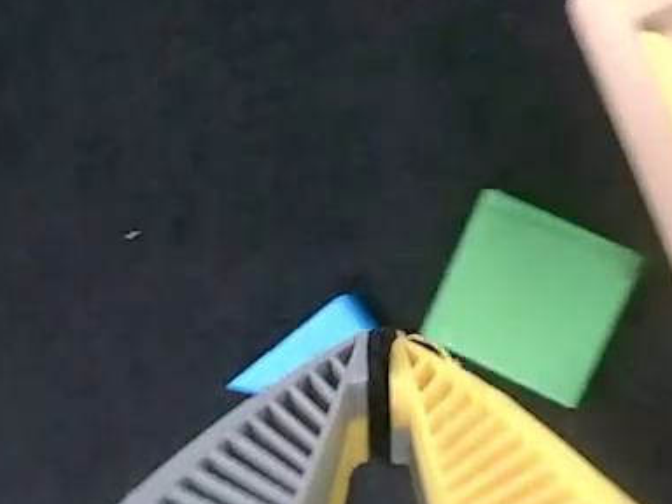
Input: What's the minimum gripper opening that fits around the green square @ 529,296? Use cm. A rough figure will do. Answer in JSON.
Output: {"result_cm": 4}
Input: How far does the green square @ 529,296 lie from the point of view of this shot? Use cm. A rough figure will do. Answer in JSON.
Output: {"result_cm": 16}
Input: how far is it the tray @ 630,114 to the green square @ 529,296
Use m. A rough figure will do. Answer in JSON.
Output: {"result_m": 0.04}
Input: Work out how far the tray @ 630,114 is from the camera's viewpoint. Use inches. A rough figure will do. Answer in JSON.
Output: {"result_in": 6}
